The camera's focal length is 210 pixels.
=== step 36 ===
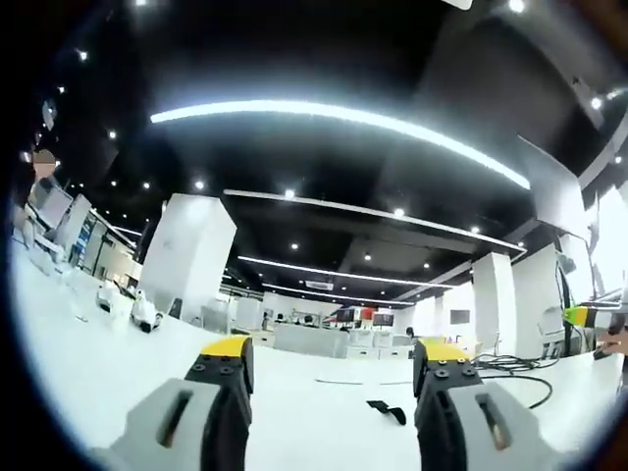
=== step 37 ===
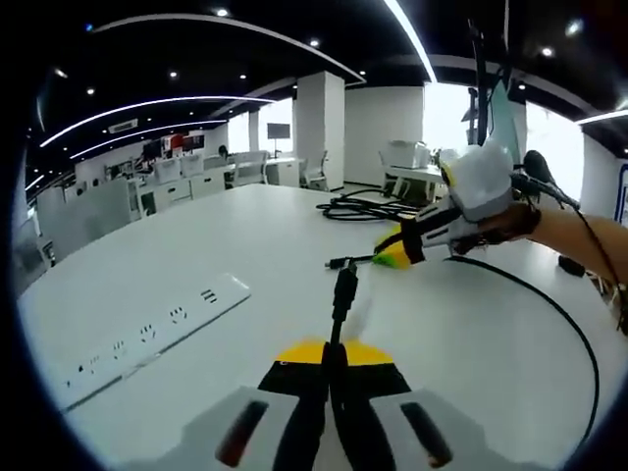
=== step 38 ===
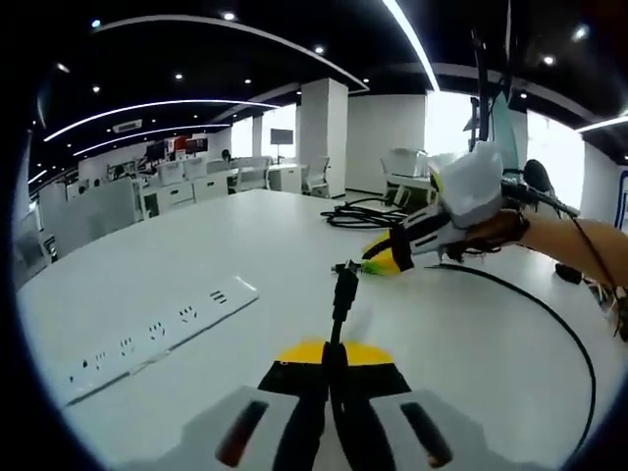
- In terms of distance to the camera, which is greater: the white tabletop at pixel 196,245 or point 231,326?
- The white tabletop at pixel 196,245.
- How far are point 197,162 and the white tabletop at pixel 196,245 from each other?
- About 2.12 m.
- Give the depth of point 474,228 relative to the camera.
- About 0.18 m.
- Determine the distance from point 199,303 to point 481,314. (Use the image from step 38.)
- About 0.32 m.
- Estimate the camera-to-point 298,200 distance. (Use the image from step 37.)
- About 0.55 m.
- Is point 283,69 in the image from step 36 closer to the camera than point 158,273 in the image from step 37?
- No.
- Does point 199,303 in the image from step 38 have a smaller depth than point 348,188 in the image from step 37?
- Yes.
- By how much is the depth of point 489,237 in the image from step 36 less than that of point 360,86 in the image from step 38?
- 0.54 m.
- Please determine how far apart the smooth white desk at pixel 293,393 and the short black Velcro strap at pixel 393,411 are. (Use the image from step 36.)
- About 0.20 m.
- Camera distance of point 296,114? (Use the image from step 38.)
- About 4.63 m.
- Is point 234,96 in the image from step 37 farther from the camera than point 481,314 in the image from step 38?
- Yes.
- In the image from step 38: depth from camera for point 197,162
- About 1.83 m.
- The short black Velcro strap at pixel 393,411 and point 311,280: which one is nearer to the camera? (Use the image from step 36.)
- The short black Velcro strap at pixel 393,411.
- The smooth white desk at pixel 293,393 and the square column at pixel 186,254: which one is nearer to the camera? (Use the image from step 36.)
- The smooth white desk.
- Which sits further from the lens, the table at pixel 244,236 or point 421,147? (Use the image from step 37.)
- Point 421,147.
